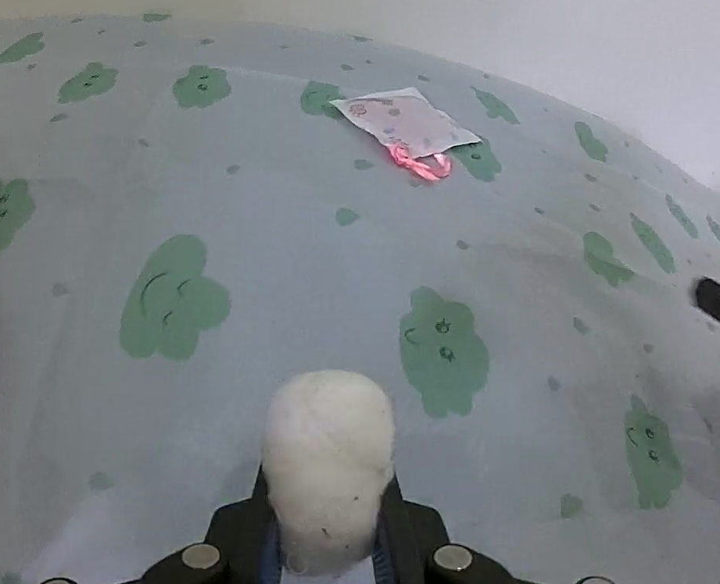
Question: How far back from the lens is the spot at pixel (x=195, y=161)? Roughly is fine.
Answer: 10 inches

Question: For this photo, is the pink ribbon at (x=413, y=163) or the white fluffy soft toy at (x=330, y=461) closer to the camera?
Answer: the white fluffy soft toy

Question: depth of the spot at pixel (x=59, y=554)
Roughly is fine.
Answer: 5 inches

